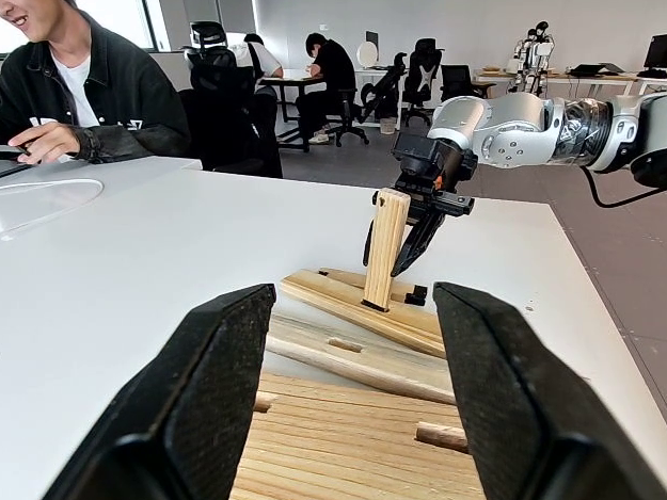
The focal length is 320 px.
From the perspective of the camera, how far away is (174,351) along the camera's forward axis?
61 mm

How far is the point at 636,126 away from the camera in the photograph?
0.979 feet

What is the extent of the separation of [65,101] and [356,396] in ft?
3.564

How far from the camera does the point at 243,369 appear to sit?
76 millimetres

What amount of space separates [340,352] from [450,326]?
191 mm

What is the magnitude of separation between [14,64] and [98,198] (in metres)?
0.564

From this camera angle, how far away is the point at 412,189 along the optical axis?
0.994 ft

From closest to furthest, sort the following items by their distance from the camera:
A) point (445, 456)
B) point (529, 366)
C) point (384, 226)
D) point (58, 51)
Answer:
1. point (529, 366)
2. point (445, 456)
3. point (384, 226)
4. point (58, 51)

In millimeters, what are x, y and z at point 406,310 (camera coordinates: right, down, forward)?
(72, 60, 312)

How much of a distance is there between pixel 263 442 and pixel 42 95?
111.3 cm

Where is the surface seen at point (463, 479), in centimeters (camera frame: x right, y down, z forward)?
(7.6, 13.4, 18.0)

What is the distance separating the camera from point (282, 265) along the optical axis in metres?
0.414

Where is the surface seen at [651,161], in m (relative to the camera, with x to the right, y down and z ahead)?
(0.291, -0.081, 0.289)

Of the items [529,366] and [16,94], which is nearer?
[529,366]

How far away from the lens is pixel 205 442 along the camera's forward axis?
0.057 meters

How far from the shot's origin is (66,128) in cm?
77.1

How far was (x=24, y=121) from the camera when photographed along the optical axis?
0.896 m

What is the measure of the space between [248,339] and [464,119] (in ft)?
1.105

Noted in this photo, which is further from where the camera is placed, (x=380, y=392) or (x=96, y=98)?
(x=96, y=98)

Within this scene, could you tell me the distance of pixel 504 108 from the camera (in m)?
0.334

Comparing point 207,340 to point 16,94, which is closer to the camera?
point 207,340

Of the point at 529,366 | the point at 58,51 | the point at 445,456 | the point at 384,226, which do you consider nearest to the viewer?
the point at 529,366

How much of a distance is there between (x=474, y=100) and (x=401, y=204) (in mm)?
169
